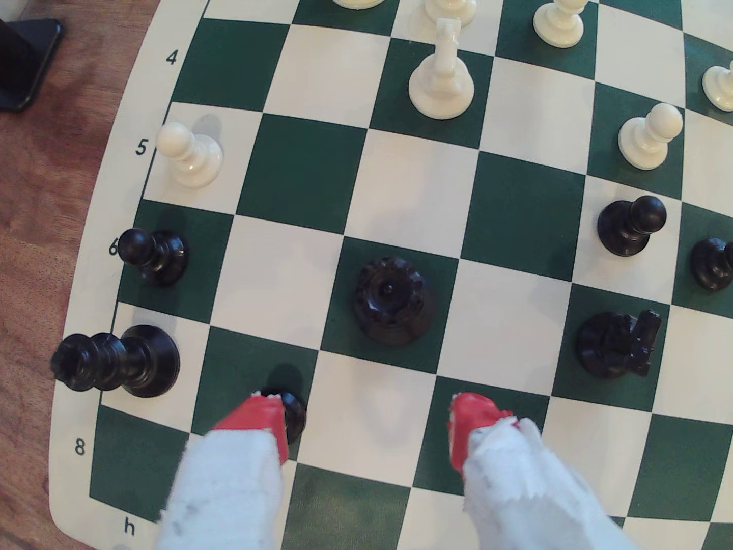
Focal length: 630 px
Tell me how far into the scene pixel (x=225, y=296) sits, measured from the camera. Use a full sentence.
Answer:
The z-distance from the camera to pixel (x=225, y=296) is 0.195 metres.
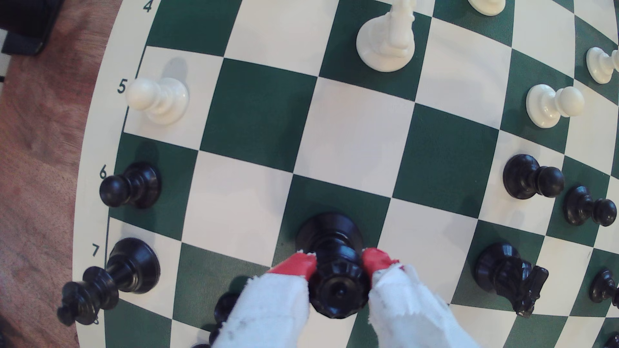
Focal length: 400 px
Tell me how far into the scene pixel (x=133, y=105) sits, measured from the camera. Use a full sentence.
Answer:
The z-distance from the camera to pixel (x=133, y=105) is 0.113 metres.
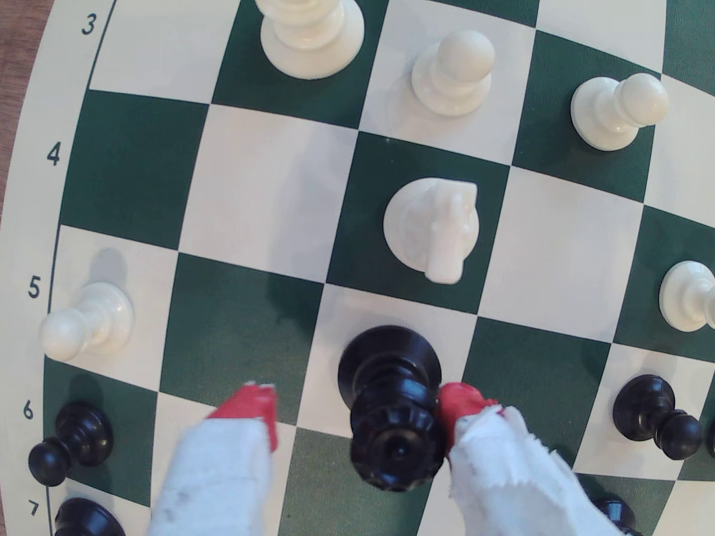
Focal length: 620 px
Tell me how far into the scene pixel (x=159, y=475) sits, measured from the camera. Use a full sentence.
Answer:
The z-distance from the camera to pixel (x=159, y=475) is 0.148 metres.
